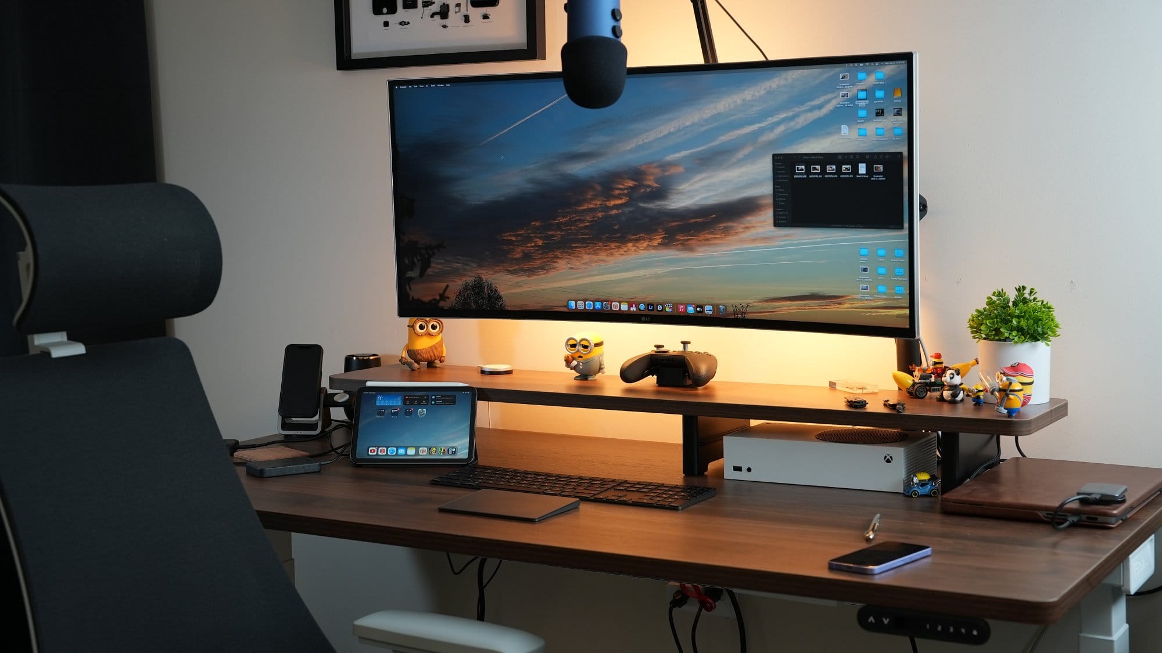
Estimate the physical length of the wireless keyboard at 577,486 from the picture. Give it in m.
0.430 m, roughly.
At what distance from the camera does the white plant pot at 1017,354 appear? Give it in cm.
About 265.7 cm.
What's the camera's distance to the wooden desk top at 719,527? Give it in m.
Around 2.454 m.
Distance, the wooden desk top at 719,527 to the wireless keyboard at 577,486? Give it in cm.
Around 31.2 cm, point to point.
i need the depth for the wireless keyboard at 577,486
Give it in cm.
Depth: 268.9 cm.
